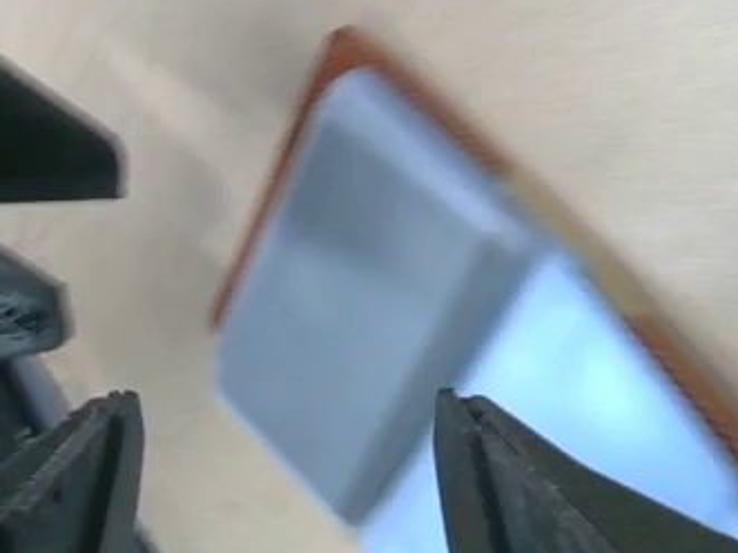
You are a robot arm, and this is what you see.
Q: distance from the spot at pixel 540,210 to the holder at 279,431?
A: 3.6 inches
Q: Estimate how far the spot at pixel 540,259 lies from the spot at pixel 190,150 in the physical scene.
A: 5.6 inches
Q: Is the holder at 279,431 more than 5 inches from where the picture was taken? Return a boolean.
A: true
